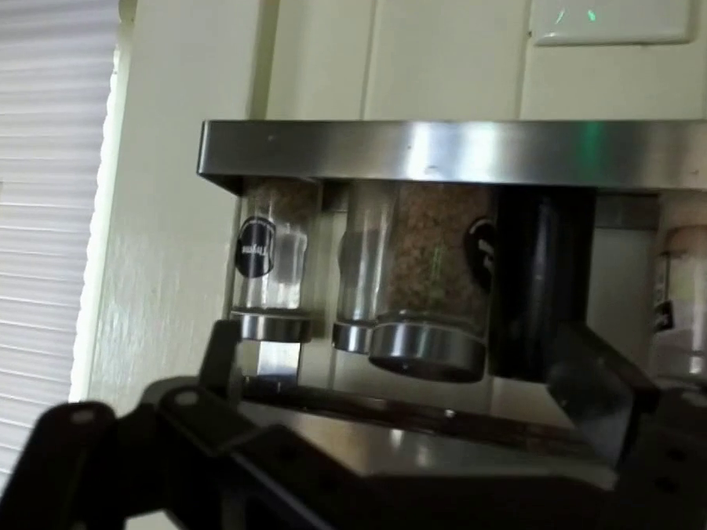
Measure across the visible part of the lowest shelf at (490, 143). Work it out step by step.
True span ≈ 2.5 cm
Edges: (490, 121), (490, 184)
Span in the image = 184 − 121 = 63 px
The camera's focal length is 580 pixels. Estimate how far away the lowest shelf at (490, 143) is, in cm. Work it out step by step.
Distance = focal length × true span / span in the image = 580 × 2.5 / 63 = 23.0 cm
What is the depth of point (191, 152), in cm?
34.9
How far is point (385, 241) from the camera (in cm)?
26.5
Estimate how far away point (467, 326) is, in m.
0.22
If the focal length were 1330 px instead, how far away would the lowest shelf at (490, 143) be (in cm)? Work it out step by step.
Distance = focal length × true span / span in the image = 1330 × 2.5 / 63 = 52.8 cm
